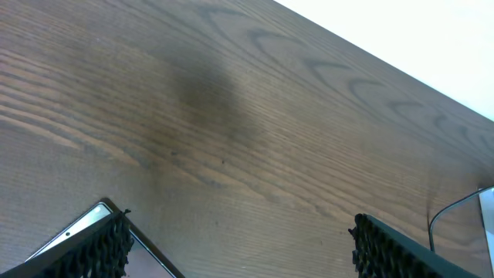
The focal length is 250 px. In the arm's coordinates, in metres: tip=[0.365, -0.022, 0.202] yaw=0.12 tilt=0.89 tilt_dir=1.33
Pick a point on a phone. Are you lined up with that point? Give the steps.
Phone: pixel (150, 266)
Going straight down, the gripper lands at: (170, 230)
Error right in the picture ~ -0.016 m
Error up in the picture ~ -0.035 m
Picture right, in the arm's axes = (cos(yaw), sin(yaw)) = (cos(0.12), sin(0.12)) = (0.993, 0.120)
Picture up, in the arm's axes = (-sin(yaw), cos(yaw)) = (-0.120, 0.993)
Move = error right * picture right + error up * picture up = -0.016 * (0.993, 0.120) + (-0.035) * (-0.120, 0.993) = (-0.012, -0.037) m
Goal = tip + move = (0.365, -0.022) + (-0.012, -0.037) = (0.353, -0.059) m
Distance to move = sqrt((-0.012)**2 + (-0.037)**2) = 0.039 m
Lined up (within 0.02 m)? 0.039 >= 0.02, so no
